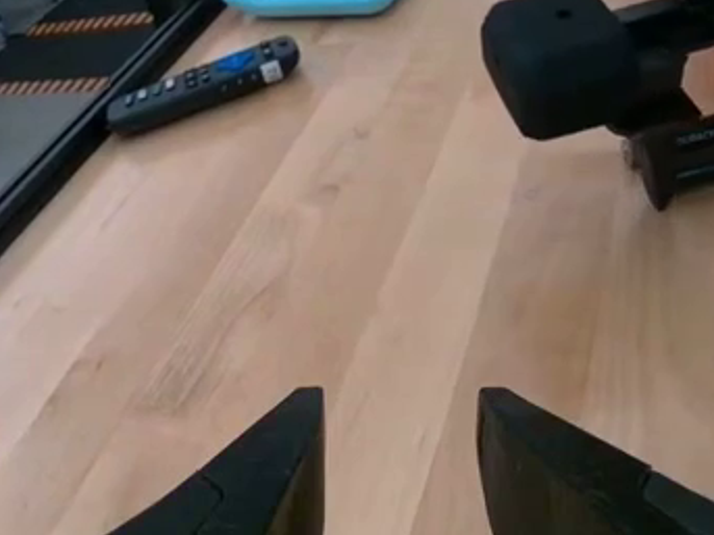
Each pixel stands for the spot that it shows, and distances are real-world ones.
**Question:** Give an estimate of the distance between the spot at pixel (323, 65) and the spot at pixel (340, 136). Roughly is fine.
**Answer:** About 0.09 m.

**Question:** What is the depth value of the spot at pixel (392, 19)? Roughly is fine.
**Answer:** Estimated at 0.50 m.

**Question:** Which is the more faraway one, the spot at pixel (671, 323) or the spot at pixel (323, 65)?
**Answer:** The spot at pixel (323, 65) is the farther one.

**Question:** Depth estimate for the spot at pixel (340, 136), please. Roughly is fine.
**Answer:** I'd estimate 0.41 m.

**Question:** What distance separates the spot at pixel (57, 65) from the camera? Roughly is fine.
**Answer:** Maybe 3.23 m.

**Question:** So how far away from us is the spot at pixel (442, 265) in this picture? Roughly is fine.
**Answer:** 0.31 m or so.

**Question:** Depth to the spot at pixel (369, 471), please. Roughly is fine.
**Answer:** 0.24 m.

